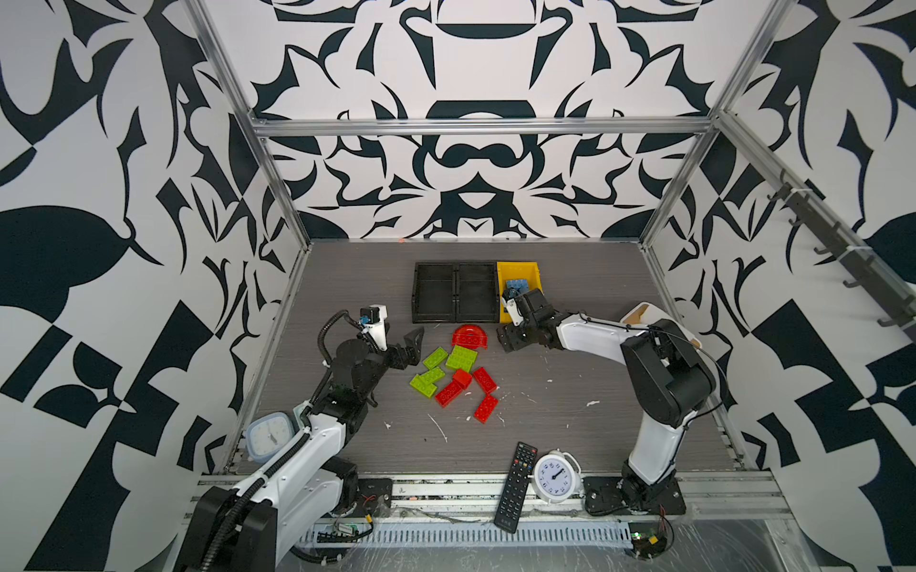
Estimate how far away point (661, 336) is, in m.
0.565
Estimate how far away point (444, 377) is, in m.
0.925
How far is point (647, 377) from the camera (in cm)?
50.8
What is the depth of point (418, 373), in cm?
91.2
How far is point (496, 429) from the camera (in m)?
0.852
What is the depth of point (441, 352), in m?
0.968
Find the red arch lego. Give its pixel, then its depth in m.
(469, 337), 0.983 m
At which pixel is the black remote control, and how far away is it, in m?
(525, 456), 0.801 m
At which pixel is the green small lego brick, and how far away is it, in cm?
(440, 354), 96.9 cm
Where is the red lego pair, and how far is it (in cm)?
(461, 380), 90.4 cm
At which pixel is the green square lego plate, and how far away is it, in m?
(460, 358), 0.948 m
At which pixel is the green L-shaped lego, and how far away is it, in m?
(426, 383), 0.891 m
